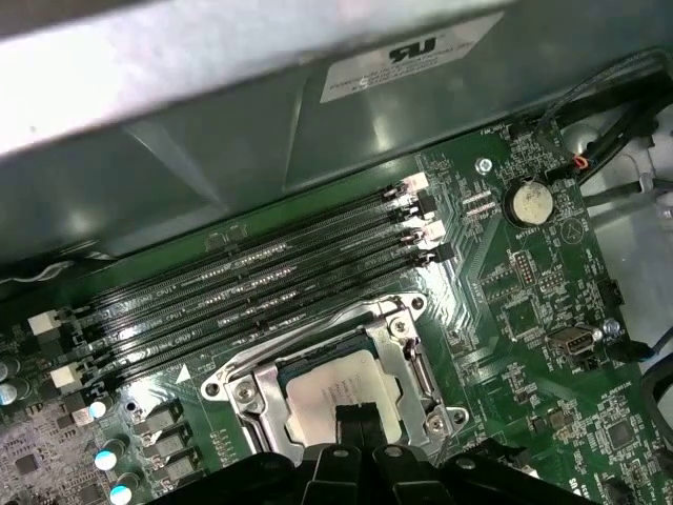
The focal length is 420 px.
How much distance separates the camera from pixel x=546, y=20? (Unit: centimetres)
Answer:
7.9 centimetres.
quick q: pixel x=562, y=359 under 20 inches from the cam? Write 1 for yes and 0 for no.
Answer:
1
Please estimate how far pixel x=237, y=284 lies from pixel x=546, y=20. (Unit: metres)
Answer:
0.135 metres.
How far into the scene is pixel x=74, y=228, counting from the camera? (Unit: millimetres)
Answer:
113 millimetres.
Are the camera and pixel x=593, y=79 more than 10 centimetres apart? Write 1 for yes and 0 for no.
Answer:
1
